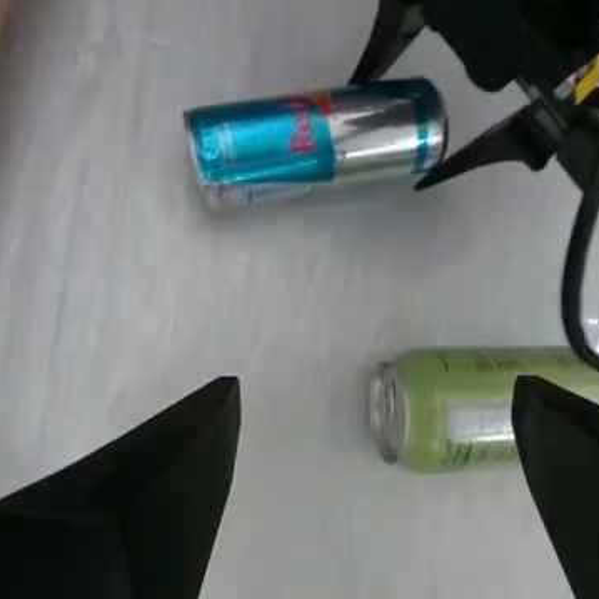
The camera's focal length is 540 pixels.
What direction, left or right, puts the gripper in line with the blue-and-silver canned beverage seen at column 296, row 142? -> Left
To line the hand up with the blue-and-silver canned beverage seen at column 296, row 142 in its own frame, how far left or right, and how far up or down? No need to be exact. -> Left: 0.02 metres, then up: 0.04 metres
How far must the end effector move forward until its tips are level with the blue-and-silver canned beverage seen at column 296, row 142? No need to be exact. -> 0.18 metres
